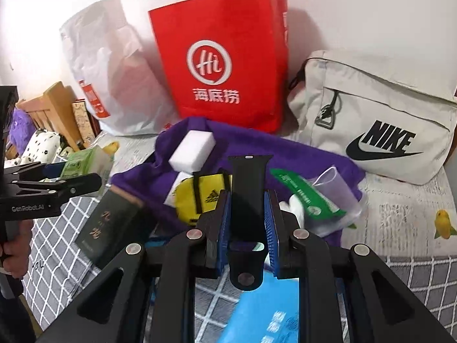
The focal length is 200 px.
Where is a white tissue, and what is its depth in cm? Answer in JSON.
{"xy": [188, 159], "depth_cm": 32.2}
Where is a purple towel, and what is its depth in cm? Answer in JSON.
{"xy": [150, 181], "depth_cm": 32.5}
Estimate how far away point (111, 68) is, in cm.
29.8
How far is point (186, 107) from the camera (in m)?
0.41
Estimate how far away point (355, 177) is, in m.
0.29
